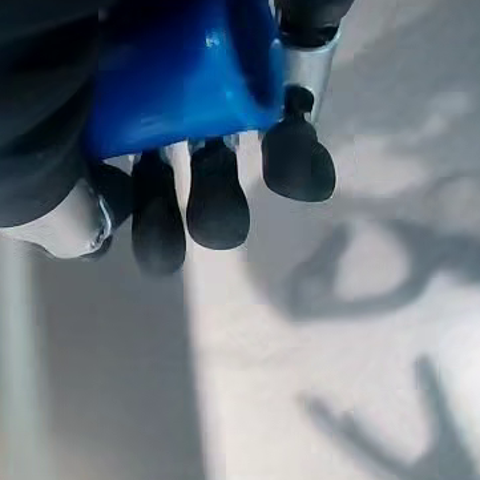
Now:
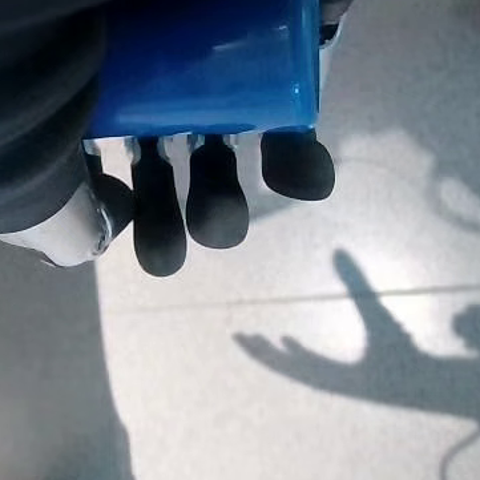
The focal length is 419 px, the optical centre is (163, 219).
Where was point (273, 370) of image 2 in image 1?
out of view
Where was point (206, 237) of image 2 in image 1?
on the gripper
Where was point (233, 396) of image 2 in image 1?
out of view
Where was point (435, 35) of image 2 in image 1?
out of view
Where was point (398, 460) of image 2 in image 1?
out of view
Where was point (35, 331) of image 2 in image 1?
out of view
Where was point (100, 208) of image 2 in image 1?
on the gripper
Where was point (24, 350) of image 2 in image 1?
out of view
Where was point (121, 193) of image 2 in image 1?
on the gripper
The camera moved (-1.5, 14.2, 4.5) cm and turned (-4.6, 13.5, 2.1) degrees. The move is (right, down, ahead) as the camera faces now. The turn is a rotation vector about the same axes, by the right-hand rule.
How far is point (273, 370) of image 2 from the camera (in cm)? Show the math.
In image 1: out of view, so can't triangulate
Estimated depth: about 34.4 cm
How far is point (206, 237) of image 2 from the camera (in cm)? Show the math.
In image 1: it moves with the camera, so can't triangulate
Estimated depth: about 11.0 cm
